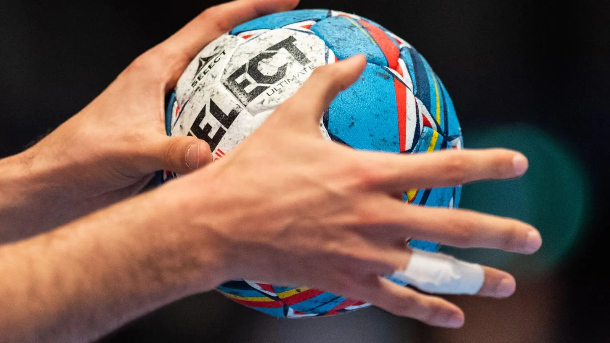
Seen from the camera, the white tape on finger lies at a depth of 33.5 centimeters.
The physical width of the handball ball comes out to 19.5 centimeters.
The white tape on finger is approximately 1.9 centimeters in width.
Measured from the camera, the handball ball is 41.8 centimeters away.
